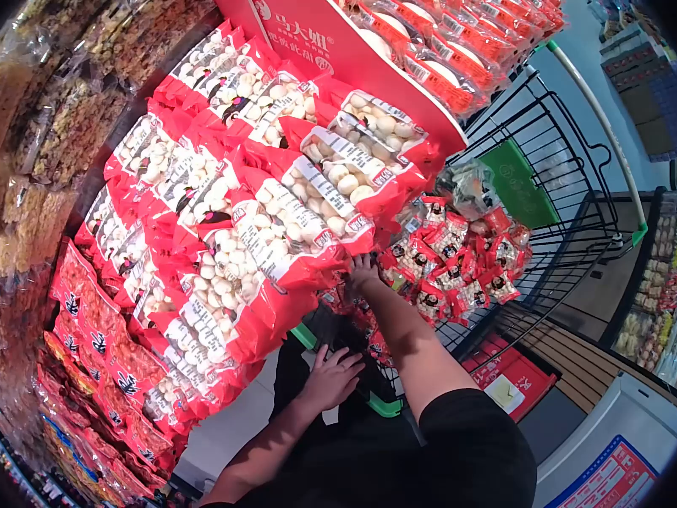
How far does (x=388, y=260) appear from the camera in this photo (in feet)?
2.276

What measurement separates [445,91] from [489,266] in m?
0.578

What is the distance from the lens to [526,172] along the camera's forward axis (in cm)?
51.3

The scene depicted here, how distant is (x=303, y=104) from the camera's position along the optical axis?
0.596 feet

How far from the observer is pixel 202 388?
18.5cm

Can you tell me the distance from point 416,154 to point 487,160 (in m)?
0.599

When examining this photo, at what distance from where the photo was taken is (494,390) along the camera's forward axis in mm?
831

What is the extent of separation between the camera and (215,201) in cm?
19.8

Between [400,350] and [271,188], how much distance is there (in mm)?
338

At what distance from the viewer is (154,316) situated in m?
0.184

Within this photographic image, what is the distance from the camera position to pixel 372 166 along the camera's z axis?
162 millimetres

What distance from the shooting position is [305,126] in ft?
0.547

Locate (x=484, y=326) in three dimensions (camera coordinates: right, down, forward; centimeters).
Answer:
(77.1, 38.1, 117.1)

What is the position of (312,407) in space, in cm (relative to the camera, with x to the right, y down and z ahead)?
(-4.9, 29.5, 43.5)

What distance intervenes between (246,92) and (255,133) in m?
0.055

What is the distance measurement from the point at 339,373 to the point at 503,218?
0.571 meters

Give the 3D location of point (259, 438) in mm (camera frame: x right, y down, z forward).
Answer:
(-145, 346, 378)
